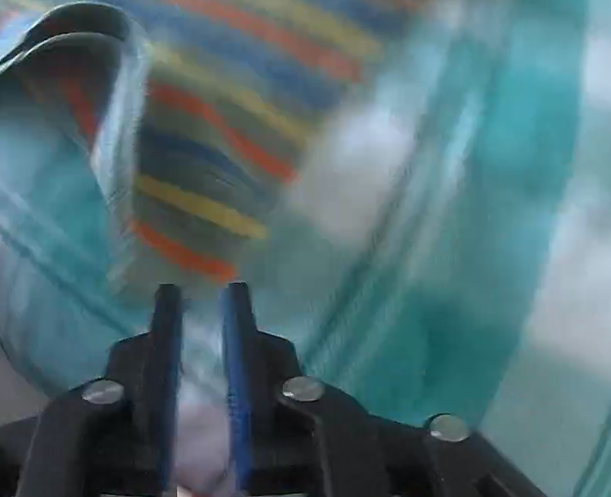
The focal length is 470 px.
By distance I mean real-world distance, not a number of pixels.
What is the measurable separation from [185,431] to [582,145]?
0.937 ft

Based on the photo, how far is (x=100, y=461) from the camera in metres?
0.069

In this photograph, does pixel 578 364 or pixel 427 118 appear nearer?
pixel 578 364

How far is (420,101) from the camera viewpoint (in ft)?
0.878

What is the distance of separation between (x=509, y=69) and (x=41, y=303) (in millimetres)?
324

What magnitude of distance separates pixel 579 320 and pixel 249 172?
7.89 inches

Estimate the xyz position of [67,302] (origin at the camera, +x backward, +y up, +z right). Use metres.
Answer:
(-0.230, -0.032, -0.125)

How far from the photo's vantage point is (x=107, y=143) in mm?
236

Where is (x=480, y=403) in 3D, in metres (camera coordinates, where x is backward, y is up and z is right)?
(-0.217, -0.078, 0.090)

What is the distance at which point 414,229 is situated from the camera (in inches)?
9.51

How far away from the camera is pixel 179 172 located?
243 millimetres

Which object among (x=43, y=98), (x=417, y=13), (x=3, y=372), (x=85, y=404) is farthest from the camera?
(x=3, y=372)

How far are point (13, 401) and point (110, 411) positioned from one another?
0.742 meters

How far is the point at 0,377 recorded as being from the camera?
0.645 m

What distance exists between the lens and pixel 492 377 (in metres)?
0.221

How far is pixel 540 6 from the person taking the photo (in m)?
0.302

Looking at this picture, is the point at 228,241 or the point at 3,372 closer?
the point at 228,241

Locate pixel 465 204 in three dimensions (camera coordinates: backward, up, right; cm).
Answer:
(-24.7, 2.1, 8.8)

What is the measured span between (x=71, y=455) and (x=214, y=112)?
0.726ft

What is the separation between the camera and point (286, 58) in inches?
10.56

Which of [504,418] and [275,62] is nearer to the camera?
[504,418]

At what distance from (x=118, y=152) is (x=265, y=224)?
0.284ft

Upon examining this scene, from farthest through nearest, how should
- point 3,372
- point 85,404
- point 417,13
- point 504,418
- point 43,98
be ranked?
point 3,372 > point 417,13 > point 43,98 > point 504,418 > point 85,404
